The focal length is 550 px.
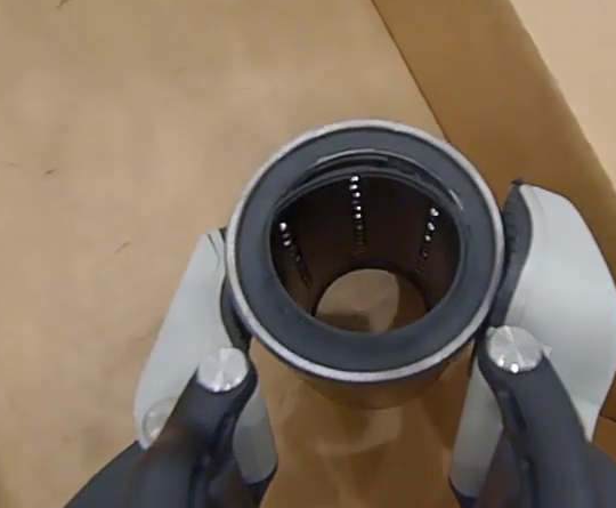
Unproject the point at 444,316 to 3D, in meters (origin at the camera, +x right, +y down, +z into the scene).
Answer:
(0.024, 0.012, 0.098)

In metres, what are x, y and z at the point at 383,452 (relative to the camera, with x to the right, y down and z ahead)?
(0.022, 0.061, 0.169)

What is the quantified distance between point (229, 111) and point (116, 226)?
51mm

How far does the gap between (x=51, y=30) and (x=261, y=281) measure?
13.9cm

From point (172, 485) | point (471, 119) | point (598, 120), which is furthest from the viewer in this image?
point (471, 119)

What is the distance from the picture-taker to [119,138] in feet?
0.606

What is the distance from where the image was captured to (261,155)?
7.10 inches

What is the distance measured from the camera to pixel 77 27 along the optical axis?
0.620ft

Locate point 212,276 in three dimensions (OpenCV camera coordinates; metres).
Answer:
(-0.019, 0.004, 0.112)

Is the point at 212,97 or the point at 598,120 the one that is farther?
the point at 212,97

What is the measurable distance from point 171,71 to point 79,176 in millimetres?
45

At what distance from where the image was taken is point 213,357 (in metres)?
0.094

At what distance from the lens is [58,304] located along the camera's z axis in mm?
182

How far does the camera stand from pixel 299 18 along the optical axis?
0.183m

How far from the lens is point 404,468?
0.168 metres

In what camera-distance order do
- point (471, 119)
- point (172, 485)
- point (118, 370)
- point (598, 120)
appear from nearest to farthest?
1. point (172, 485)
2. point (598, 120)
3. point (471, 119)
4. point (118, 370)

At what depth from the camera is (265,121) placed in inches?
7.13

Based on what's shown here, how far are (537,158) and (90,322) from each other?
0.464ft

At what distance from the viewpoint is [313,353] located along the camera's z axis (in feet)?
0.328

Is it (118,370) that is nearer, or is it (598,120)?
(598,120)

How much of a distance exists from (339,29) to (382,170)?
90 millimetres

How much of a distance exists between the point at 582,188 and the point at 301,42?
10.8 cm

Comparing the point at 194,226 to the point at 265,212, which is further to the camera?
the point at 194,226
